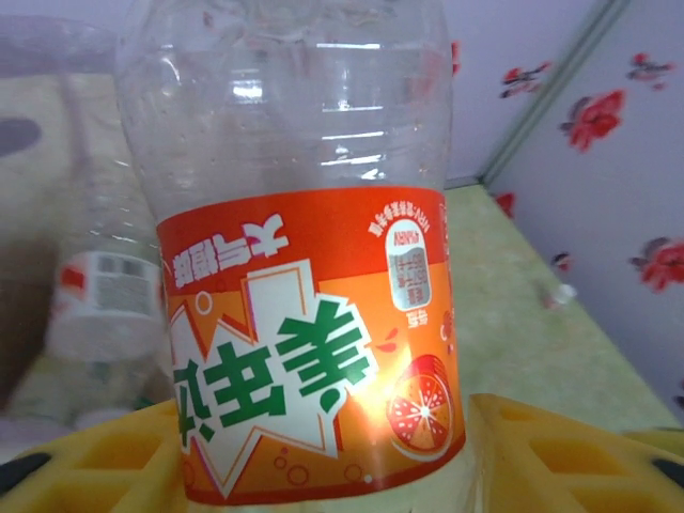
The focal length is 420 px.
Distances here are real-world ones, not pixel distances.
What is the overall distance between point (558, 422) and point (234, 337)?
0.193 ft

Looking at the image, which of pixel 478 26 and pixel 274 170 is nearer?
pixel 274 170

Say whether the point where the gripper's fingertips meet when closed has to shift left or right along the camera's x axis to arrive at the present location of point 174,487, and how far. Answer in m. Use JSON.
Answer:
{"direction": "left", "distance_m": 0.027}

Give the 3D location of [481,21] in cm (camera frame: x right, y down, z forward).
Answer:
(19.8, -33.3, 59.2)

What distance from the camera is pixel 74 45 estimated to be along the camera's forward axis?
29.6 centimetres

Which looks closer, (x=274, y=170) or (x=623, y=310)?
(x=274, y=170)

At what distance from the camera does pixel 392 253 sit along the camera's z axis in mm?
65

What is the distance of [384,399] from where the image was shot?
6.2 cm

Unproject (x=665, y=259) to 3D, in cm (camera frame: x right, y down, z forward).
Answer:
(53.6, 0.5, 68.9)

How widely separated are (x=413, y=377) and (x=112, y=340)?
0.827 ft

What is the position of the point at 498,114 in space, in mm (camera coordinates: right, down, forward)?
(296, -267, 789)

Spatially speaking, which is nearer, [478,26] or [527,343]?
[478,26]

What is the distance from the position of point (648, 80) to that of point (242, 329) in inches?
32.73

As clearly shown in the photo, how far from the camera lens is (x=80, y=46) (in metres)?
0.298

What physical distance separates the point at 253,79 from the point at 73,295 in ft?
0.800

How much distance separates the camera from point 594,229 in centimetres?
77.7

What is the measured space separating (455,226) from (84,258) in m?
0.645

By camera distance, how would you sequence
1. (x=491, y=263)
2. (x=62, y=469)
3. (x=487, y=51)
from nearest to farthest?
(x=62, y=469) → (x=487, y=51) → (x=491, y=263)

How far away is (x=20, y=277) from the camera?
361 mm

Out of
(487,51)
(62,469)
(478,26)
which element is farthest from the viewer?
(487,51)

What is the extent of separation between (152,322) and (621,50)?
803mm

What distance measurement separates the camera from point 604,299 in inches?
30.98

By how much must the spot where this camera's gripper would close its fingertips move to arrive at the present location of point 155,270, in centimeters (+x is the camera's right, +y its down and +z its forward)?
(-13.6, -1.9, 20.8)

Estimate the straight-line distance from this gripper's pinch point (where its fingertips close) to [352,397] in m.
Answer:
0.037

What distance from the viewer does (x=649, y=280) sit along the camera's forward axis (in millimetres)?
716

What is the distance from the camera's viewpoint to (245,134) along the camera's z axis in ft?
0.243

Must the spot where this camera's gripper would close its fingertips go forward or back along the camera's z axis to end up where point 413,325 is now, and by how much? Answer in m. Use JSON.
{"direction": "back", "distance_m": 0.029}
